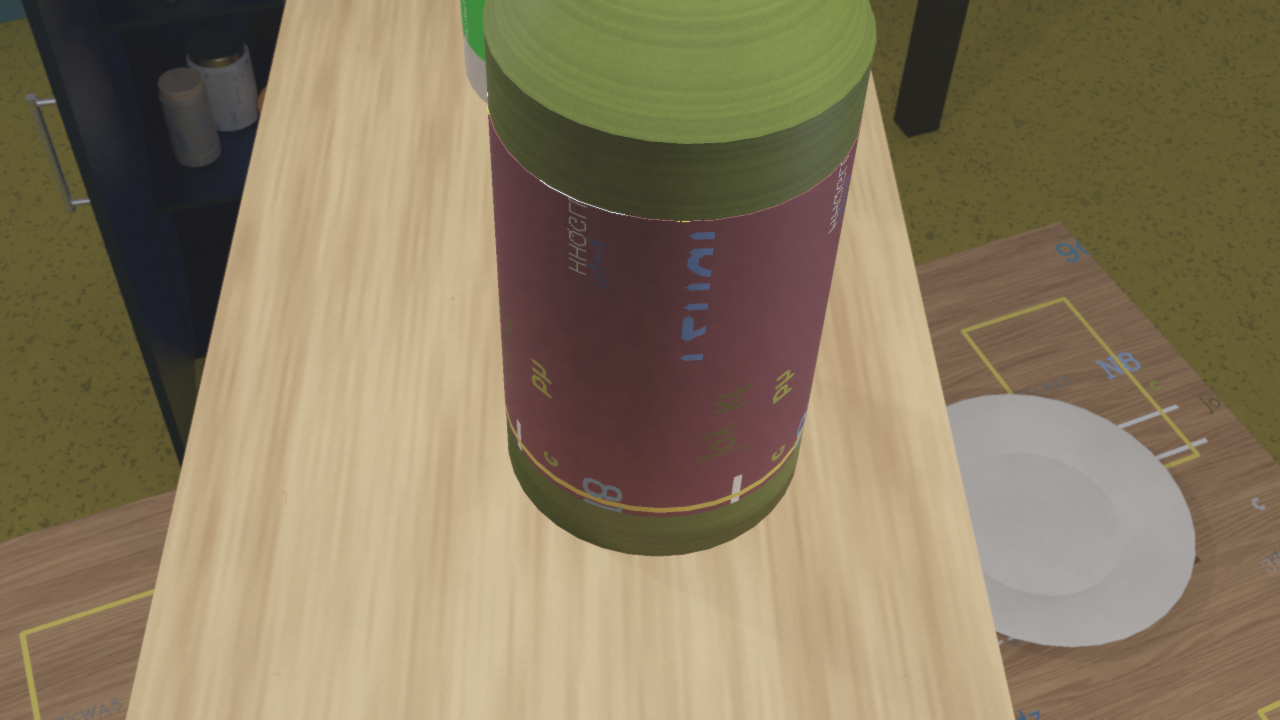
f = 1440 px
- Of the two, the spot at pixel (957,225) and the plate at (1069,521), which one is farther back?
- the spot at pixel (957,225)
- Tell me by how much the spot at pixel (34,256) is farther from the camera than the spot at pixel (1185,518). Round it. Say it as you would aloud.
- one hundred forty-three centimetres
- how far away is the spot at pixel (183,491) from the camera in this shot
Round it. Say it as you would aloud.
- thirty-two centimetres
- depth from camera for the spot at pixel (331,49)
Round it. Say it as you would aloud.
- forty-three centimetres
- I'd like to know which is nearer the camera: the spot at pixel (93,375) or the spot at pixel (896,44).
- the spot at pixel (93,375)
